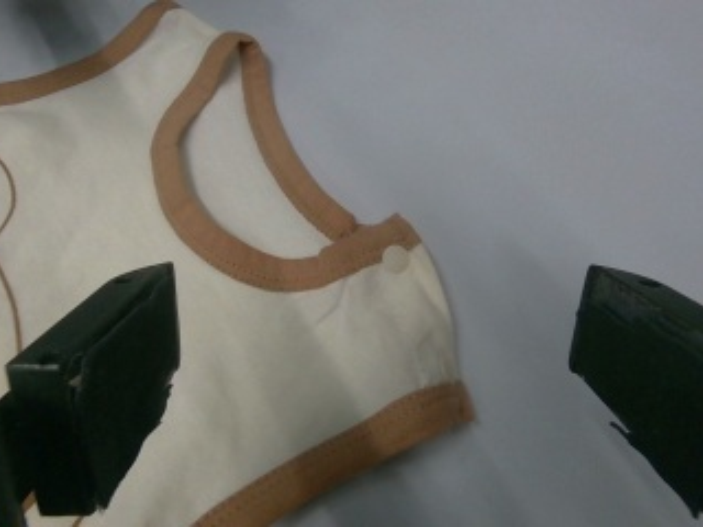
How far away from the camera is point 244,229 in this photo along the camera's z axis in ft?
0.54

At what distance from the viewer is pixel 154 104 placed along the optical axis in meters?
0.19

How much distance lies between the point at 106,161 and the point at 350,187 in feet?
0.31

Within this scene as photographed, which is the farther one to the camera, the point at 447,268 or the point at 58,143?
the point at 58,143

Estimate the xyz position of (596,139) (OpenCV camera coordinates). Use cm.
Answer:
(9.2, -4.7, 18.4)

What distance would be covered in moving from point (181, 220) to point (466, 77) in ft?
0.42

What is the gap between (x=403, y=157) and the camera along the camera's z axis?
7.10 inches

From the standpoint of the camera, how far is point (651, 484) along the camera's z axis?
5.12 inches

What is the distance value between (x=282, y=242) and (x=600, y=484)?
11.6cm

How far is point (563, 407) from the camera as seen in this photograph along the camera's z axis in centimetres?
13.9

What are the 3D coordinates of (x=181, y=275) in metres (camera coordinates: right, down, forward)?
(-0.057, 0.004, 0.157)

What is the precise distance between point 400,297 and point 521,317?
1.48 inches

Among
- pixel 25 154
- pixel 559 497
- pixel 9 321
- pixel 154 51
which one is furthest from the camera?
pixel 154 51

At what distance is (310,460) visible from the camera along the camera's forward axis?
0.427ft

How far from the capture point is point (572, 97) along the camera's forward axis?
19.3cm

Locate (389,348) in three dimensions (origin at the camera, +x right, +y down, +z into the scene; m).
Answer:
(0.011, 0.026, 0.146)

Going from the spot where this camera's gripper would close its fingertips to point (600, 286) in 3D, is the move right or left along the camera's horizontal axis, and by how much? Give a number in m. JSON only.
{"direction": "right", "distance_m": 0.042}

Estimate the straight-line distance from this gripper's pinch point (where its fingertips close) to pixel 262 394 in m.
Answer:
0.05

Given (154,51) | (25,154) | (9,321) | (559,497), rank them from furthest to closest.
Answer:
1. (154,51)
2. (25,154)
3. (9,321)
4. (559,497)

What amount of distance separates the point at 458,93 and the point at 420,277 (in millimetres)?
85

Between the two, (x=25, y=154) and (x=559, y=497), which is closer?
(x=559, y=497)

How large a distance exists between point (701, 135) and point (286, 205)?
157 millimetres

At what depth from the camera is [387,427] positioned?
133 millimetres

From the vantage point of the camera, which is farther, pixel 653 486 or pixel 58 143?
pixel 58 143

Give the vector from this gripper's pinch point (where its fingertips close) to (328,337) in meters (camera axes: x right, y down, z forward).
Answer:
(-0.010, 0.016, 0.035)

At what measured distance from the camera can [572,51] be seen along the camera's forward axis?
20.6 cm

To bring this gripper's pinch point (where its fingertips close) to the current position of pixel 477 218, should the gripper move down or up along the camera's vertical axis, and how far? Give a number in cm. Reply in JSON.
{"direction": "up", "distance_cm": 2.2}
